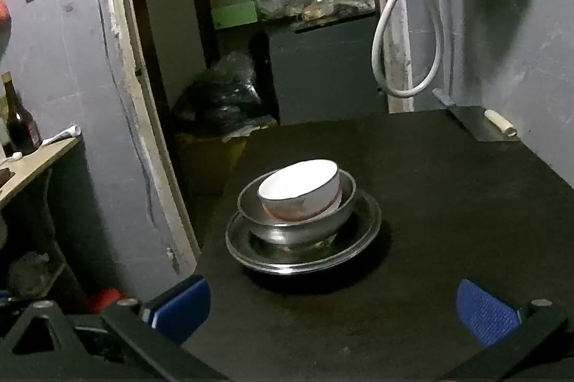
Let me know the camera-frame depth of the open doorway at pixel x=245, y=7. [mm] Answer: 1846 millimeters
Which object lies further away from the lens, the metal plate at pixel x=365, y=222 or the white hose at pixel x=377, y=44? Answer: The white hose
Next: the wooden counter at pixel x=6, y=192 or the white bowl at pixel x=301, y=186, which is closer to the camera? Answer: The white bowl
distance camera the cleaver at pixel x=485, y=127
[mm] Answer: 657 millimeters
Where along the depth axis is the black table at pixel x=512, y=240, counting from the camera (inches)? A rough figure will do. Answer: 15 inches
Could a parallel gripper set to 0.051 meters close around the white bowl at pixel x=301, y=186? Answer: No
